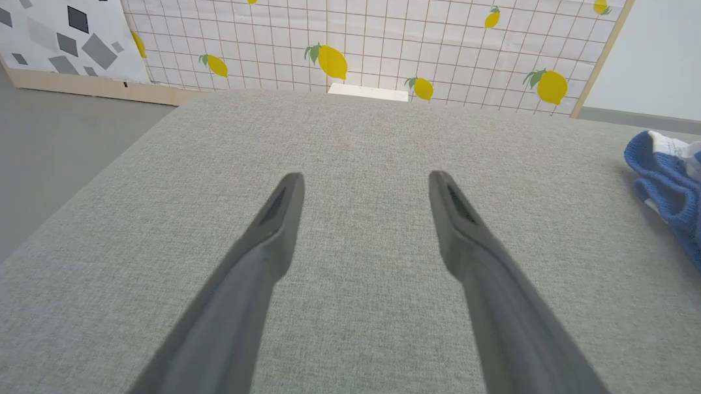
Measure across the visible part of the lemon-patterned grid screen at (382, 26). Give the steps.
True span ≈ 129.1 cm
Edge pixels: (128, 26), (621, 26)
Span in the image = 621 − 128 = 493 px
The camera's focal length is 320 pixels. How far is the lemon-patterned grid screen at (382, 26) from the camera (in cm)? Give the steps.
Depth = focal length × true span / span in the image = 320 × 129.1 / 493 = 83.8 cm
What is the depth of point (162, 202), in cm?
24.9
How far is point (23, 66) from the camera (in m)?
1.052
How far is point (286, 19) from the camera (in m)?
0.839
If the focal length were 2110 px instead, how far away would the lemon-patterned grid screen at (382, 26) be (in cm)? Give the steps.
Depth = focal length × true span / span in the image = 2110 × 129.1 / 493 = 552.5 cm
